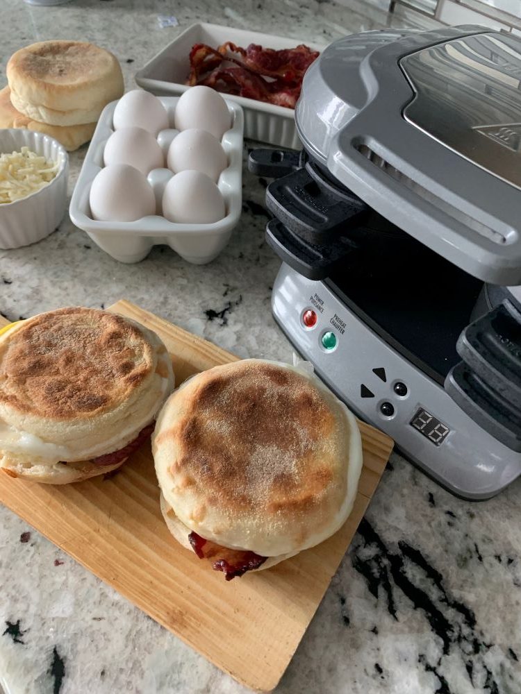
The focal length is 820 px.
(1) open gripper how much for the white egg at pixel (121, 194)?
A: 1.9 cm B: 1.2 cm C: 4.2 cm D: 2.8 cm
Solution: C
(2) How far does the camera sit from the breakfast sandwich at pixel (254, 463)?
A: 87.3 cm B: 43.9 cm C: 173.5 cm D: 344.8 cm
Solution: B
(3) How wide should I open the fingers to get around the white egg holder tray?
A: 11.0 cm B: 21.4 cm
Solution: A
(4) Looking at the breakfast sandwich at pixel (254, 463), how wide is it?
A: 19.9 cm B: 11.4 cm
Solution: B
